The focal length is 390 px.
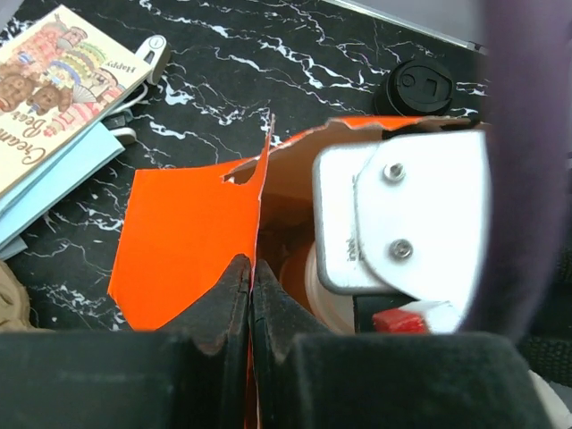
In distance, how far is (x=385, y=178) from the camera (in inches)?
4.04

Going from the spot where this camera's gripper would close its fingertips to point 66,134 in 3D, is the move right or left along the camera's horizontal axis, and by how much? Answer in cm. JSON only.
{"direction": "left", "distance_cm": 24.9}

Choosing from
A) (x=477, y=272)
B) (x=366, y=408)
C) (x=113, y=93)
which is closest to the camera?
(x=366, y=408)

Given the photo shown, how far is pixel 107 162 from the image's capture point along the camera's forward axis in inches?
17.79

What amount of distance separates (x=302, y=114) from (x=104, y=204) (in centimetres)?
28.7

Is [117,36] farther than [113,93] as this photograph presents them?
Yes

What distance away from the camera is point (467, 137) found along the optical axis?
0.336 ft

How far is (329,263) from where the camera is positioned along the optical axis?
0.103 m

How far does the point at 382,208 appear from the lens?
0.333 feet

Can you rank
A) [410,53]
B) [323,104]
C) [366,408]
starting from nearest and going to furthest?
[366,408], [323,104], [410,53]

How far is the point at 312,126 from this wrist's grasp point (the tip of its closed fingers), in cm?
40.5

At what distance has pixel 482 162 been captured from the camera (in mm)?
100

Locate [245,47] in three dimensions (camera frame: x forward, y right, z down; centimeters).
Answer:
(55.6, -5.9, -24.1)

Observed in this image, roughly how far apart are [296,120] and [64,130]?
0.293 meters

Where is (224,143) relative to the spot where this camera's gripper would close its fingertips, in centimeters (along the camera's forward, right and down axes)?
(36.2, -6.8, -11.4)

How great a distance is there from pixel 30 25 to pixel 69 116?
21.3 cm

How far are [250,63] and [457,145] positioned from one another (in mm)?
498

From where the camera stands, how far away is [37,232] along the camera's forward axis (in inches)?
18.02

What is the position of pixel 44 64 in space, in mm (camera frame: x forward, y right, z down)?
(494, -326, -202)

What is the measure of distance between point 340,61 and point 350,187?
50.4cm

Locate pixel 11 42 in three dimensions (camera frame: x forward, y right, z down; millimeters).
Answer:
(512, -387, -243)

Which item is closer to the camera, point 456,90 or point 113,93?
point 113,93

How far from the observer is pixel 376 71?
560 mm

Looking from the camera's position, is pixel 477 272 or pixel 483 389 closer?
pixel 483 389

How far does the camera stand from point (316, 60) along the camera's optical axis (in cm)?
55.8

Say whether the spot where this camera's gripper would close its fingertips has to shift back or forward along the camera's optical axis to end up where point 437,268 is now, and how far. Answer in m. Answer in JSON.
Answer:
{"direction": "back", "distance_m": 0.051}

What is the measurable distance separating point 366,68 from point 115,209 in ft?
1.299
